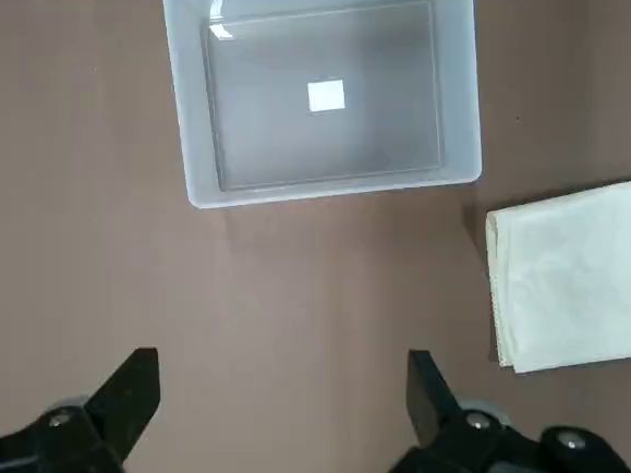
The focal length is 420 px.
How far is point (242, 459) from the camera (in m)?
0.616
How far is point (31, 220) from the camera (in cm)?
57.9
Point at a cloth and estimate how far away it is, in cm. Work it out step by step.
Location: (571, 257)
Endpoints: (568, 195), (587, 362)
Span in the image = √((587 - 568)² + (362 - 195)²) = 168 px
Real span ≈ 23.3 cm
Distance from the camera = focal length × real span / span in the image = 420 × 23.3 / 168 = 58.2 cm
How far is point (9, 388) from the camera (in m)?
0.610
